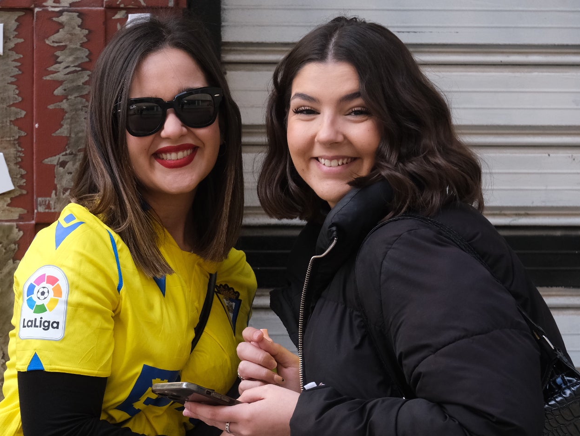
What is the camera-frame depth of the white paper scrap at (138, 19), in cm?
249.6
